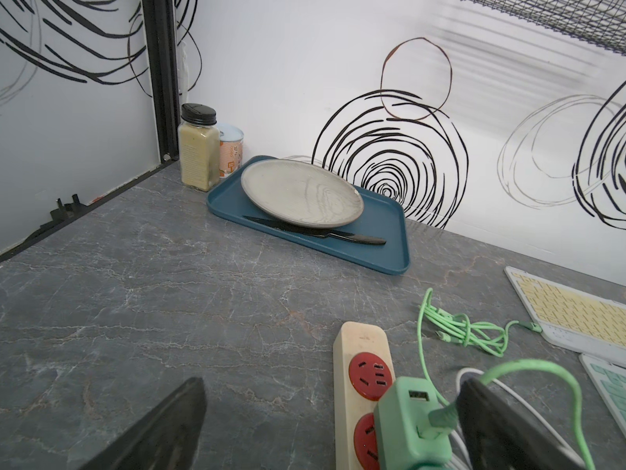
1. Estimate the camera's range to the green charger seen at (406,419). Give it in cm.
14.0
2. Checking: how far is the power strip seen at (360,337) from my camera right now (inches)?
9.3
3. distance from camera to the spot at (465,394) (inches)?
3.3
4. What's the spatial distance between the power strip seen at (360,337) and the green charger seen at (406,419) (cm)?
9.6
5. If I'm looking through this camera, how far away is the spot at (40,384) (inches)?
7.5
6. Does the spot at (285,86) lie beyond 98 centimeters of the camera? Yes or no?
No
